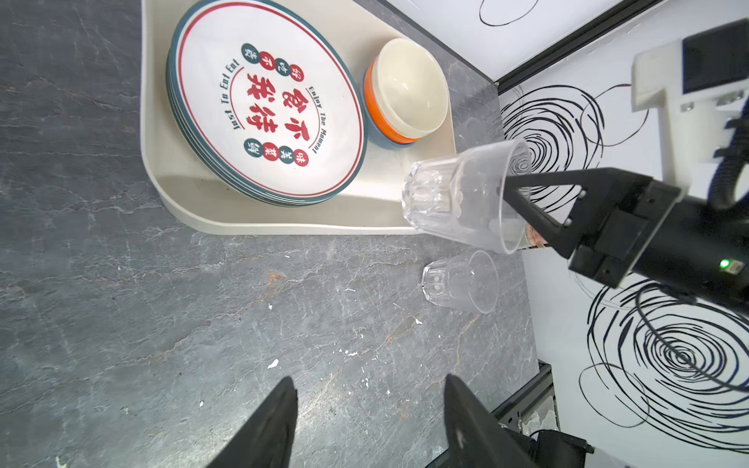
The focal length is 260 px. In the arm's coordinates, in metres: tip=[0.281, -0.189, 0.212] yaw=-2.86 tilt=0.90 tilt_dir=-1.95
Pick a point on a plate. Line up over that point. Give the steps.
Plate: at (263, 100)
Where the gripper would land: (236, 331)
Gap right in the picture ≈ -0.001 m
Gap up in the picture ≈ 0.219 m
Picture right, in the arm's axes = (cos(yaw), sin(yaw)) = (cos(-2.86), sin(-2.86)) = (-0.961, -0.278)
Picture up, in the arm's axes = (-sin(yaw), cos(yaw)) = (0.278, -0.961)
Move = gap right × picture right + gap up × picture up = -0.001 × (-0.961, -0.278) + 0.219 × (0.278, -0.961) = (0.062, -0.210) m
Target = tip + move = (0.281, -0.189) + (0.062, -0.210) = (0.343, -0.399) m
Length of the move = √(0.062² + (-0.210)²) = 0.219 m
Lined up before the move (within 0.02 m)? 0.219 ≥ 0.02, so no
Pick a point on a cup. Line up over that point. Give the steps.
Cup: at (453, 205)
Where the gripper would land: (236, 331)
Gap right in the picture ≈ 0.120 m
Gap up in the picture ≈ 0.099 m
Picture right, in the arm's axes = (cos(yaw), sin(yaw)) = (cos(-2.86), sin(-2.86)) = (-0.961, -0.278)
Picture up, in the arm's axes = (-sin(yaw), cos(yaw)) = (0.278, -0.961)
Move = gap right × picture right + gap up × picture up = 0.120 × (-0.961, -0.278) + 0.099 × (0.278, -0.961) = (-0.088, -0.128) m
Target = tip + move = (0.281, -0.189) + (-0.088, -0.128) = (0.193, -0.317) m
Length of the move = √((-0.088)² + (-0.128)²) = 0.155 m
Lined up before the move (within 0.02 m)? 0.155 ≥ 0.02, so no
